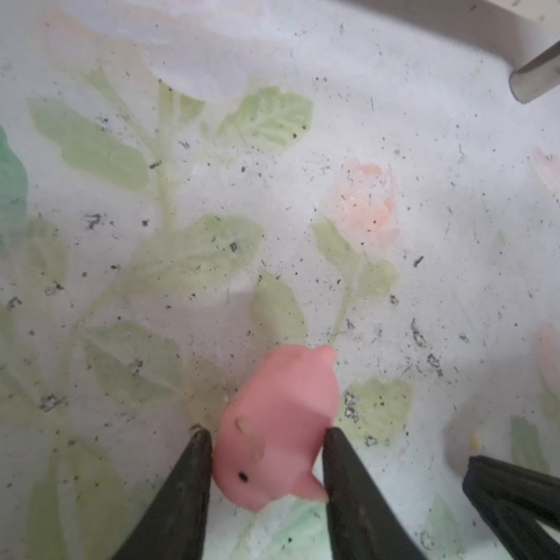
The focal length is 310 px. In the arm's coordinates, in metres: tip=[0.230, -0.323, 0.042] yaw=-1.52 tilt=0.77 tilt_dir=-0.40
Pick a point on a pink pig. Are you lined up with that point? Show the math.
Pink pig: at (278, 415)
Going straight down, the gripper lands at: (267, 451)
Offset right in the image: about 0.001 m
Offset up in the image: about 0.010 m
Image right, in the arm's axes = (cos(yaw), sin(yaw)) = (cos(-1.52), sin(-1.52)) = (0.051, -0.999)
Image up, in the arm's axes = (-sin(yaw), cos(yaw)) = (0.999, 0.051)
Move = offset right * image right + offset up * image up = 0.001 * (0.051, -0.999) + 0.010 * (0.999, 0.051) = (0.010, 0.000) m
New position = tip + move = (0.230, -0.323) + (0.010, 0.000) = (0.240, -0.323) m
Distance to move = sqrt(0.010^2 + 0.000^2) = 0.010 m
Lined up (within 0.02 m)? 0.010 < 0.02, so yes
